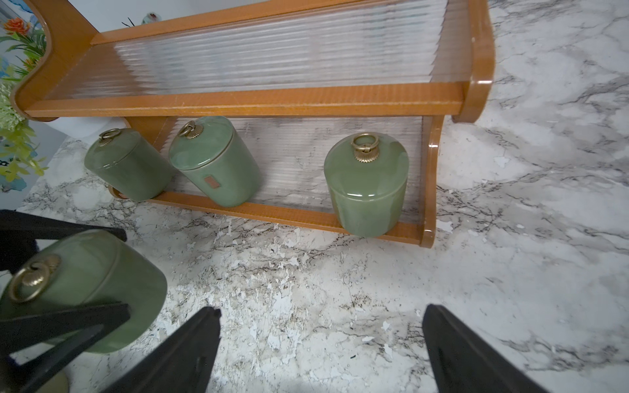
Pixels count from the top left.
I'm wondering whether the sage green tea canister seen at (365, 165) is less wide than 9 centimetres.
yep
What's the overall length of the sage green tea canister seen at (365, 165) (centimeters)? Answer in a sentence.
The longest measurement of the sage green tea canister seen at (365, 165) is around 9.7 centimetres.
